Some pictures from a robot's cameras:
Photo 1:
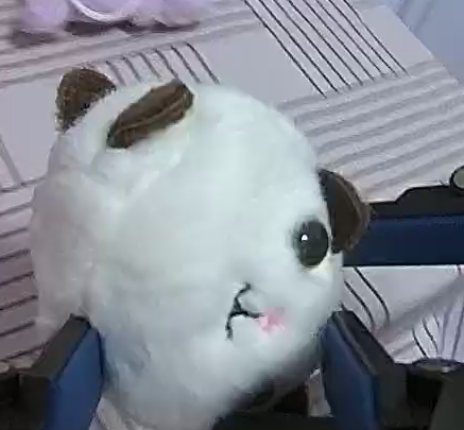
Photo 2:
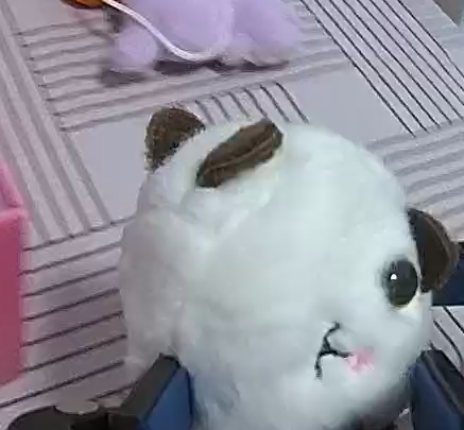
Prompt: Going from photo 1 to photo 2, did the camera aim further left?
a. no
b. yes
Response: b

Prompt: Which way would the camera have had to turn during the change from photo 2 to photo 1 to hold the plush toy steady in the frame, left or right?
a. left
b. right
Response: a

